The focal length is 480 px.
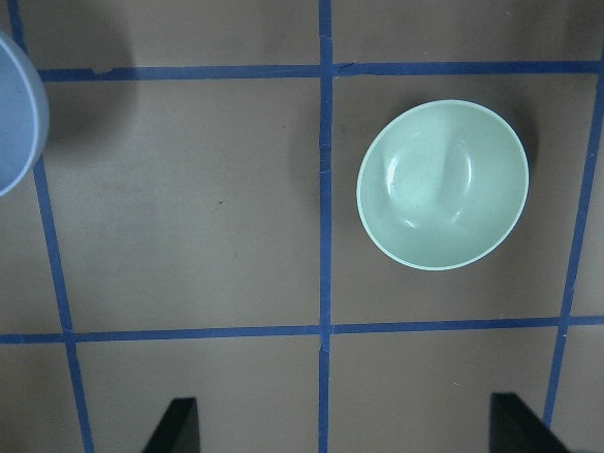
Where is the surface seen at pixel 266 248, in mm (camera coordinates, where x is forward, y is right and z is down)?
(443, -32, 20)

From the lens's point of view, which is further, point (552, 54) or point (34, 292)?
point (34, 292)

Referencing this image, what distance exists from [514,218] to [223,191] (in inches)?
9.63

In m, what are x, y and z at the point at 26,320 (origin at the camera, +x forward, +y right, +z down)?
(0.456, -0.262, 0.089)

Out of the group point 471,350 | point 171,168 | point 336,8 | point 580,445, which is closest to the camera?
point 336,8

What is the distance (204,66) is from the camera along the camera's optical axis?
0.395 metres

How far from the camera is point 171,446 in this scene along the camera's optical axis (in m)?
0.118

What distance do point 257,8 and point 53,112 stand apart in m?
0.190

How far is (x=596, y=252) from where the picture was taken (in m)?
0.455

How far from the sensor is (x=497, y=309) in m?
0.469

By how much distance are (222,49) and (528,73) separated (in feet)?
0.840

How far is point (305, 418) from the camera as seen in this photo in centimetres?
49.9

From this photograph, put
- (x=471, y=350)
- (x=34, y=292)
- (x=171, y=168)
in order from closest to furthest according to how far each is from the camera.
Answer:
(x=171, y=168) < (x=34, y=292) < (x=471, y=350)

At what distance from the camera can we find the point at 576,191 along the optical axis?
1.433 ft

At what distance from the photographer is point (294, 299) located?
0.459m

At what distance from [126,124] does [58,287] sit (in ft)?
0.552

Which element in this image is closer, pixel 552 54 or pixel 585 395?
pixel 552 54

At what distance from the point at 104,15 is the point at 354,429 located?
17.88 inches

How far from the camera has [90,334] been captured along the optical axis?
46.3 cm

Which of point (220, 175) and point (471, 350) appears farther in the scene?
point (471, 350)

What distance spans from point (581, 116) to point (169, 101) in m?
0.354

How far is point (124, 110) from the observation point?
40.3cm

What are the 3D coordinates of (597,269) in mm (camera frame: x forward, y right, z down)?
(461, 286, 42)
